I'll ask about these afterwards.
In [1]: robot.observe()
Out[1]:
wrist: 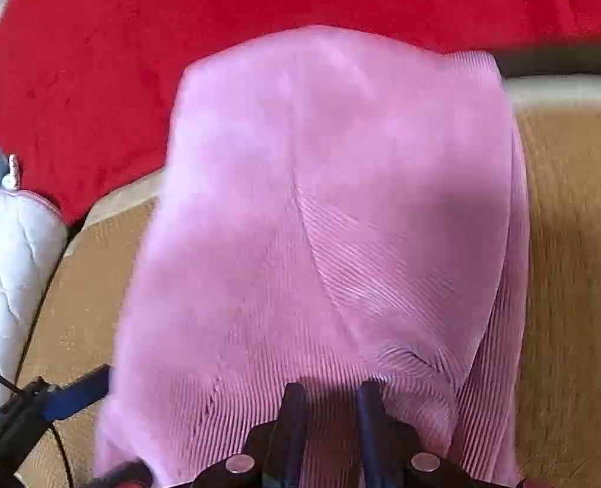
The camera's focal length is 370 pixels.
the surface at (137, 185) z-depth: 49 cm
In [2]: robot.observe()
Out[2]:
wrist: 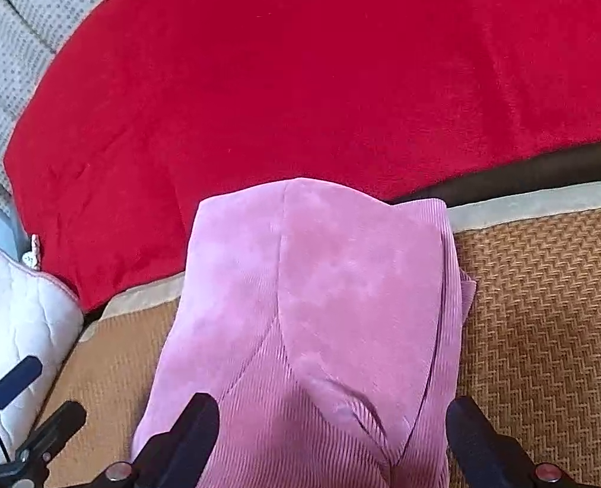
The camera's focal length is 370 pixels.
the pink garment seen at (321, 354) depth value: 19 cm
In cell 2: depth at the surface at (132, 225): 59 cm
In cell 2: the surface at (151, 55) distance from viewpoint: 49 cm
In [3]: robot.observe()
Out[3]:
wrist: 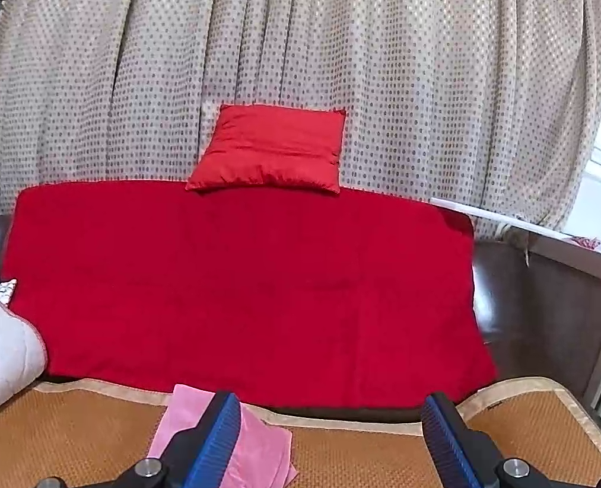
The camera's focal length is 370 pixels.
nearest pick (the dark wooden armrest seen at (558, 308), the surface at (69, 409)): the surface at (69, 409)
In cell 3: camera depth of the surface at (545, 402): 59 cm
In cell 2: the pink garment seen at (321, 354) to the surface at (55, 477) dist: 49 cm
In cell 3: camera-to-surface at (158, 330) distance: 80 cm
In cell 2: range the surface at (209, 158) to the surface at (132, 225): 21 cm
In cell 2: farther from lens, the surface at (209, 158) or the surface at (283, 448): the surface at (209, 158)
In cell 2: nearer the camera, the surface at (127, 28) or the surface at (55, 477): the surface at (55, 477)
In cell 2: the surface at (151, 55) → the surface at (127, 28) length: 9 cm
